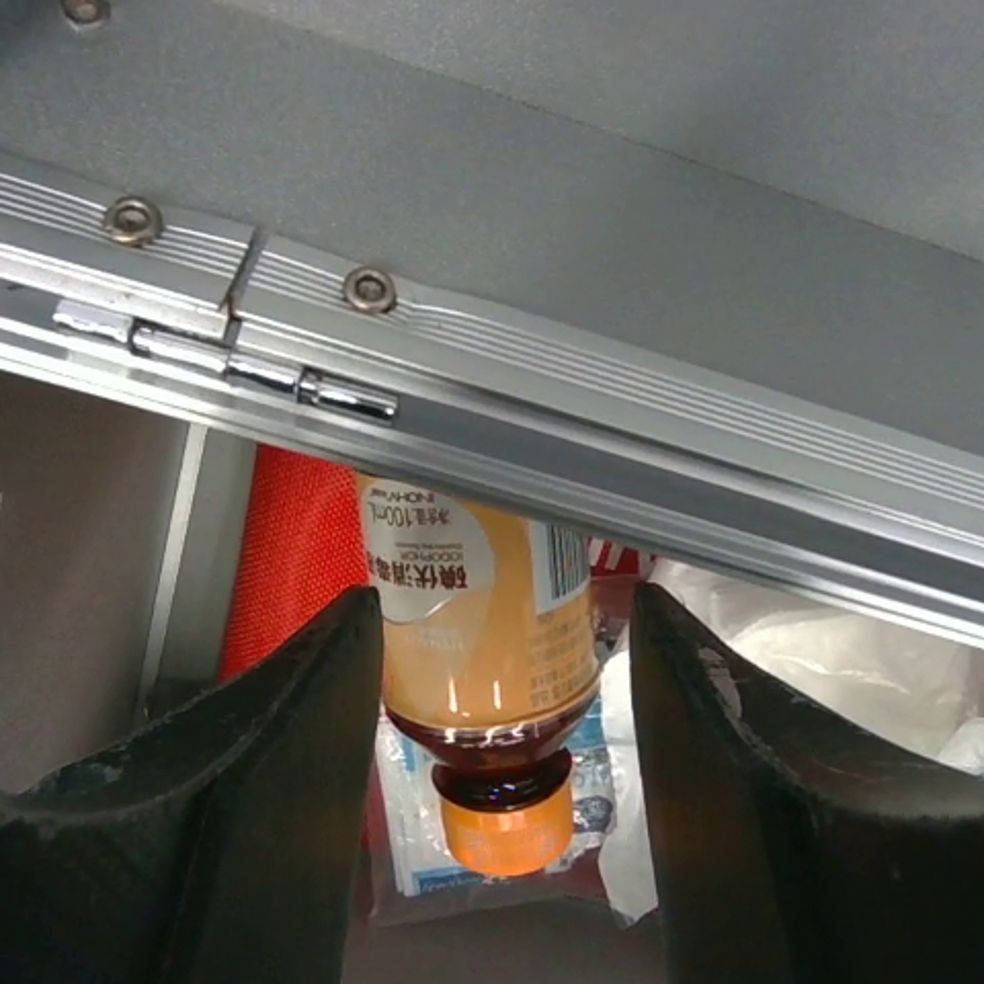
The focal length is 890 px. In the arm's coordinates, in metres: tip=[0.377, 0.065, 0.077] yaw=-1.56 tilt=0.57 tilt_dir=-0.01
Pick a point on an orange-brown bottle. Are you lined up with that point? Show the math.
Orange-brown bottle: pixel (482, 616)
Spot straight below the gripper: (502, 584)
Offset right in the picture: about -0.003 m
Offset up in the picture: about -0.006 m
Picture right, in the arm's axes = (cos(yaw), sin(yaw)) = (cos(-1.56), sin(-1.56)) = (0.011, -1.000)
Picture up, in the arm's axes = (-sin(yaw), cos(yaw)) = (1.000, 0.011)
Move = offset right * picture right + offset up * picture up = -0.003 * (0.011, -1.000) + (-0.006) * (1.000, 0.011) = (-0.006, 0.003) m
Goal = tip + move = (0.377, 0.065) + (-0.006, 0.003) = (0.371, 0.068) m
Distance to move = sqrt((-0.006)^2 + 0.003^2) = 0.007 m
Lined up (within 0.02 m)? 0.007 < 0.02, so yes
